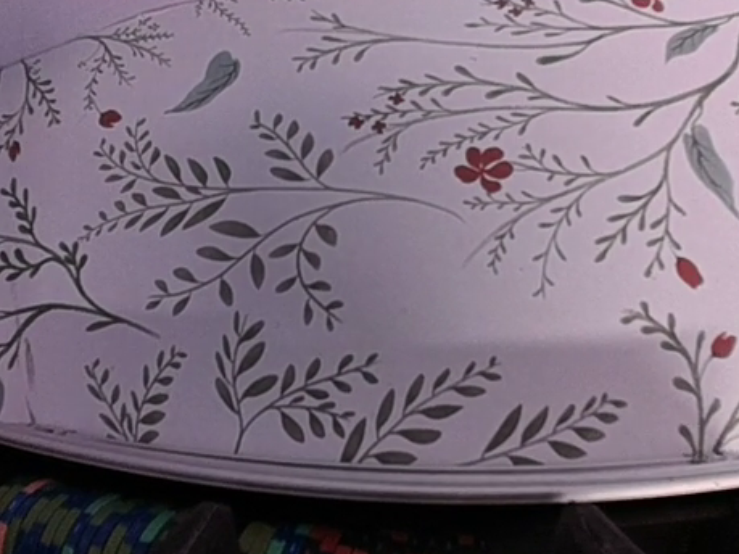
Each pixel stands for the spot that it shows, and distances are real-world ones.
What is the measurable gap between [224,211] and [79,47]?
0.100m

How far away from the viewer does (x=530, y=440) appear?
13.4cm

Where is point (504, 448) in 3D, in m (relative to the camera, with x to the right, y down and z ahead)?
(0.034, 0.044, 0.134)

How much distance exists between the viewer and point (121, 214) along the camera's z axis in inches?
6.32

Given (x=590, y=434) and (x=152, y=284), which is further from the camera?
(x=152, y=284)

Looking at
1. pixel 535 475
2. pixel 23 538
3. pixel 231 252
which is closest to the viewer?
pixel 23 538

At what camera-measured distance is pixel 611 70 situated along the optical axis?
0.152m

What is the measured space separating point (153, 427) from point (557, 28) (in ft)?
0.570

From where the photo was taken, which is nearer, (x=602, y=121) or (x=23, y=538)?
(x=23, y=538)

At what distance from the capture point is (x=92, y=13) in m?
0.173

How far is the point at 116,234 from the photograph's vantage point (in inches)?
6.28

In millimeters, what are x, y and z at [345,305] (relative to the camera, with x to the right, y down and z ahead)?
(-6, 8, 147)

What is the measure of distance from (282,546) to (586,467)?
0.260ft

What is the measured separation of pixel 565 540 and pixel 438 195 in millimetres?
95

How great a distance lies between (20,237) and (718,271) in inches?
8.79

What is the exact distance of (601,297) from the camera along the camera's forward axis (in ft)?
0.456

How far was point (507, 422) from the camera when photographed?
0.135m

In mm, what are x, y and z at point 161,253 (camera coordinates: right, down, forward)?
(-62, -7, 156)

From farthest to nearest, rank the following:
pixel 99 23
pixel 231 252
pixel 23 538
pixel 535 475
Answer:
pixel 99 23
pixel 231 252
pixel 535 475
pixel 23 538

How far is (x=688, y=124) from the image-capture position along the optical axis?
14.5cm

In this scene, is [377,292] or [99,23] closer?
[377,292]

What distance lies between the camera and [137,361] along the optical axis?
0.492ft

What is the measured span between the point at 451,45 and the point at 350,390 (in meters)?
0.107
